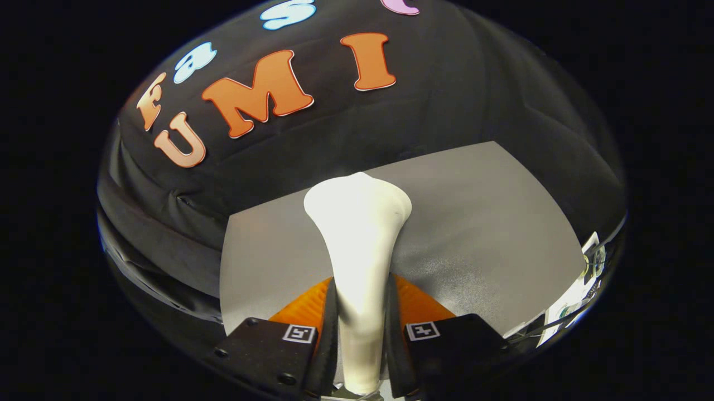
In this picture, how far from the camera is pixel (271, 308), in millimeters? Approximately 160 mm
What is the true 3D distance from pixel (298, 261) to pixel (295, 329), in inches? Approximately 5.7 in
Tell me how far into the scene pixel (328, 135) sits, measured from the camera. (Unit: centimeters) Approximately 74.3 cm
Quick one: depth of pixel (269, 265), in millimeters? Approximately 204 mm
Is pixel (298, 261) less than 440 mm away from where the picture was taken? Yes
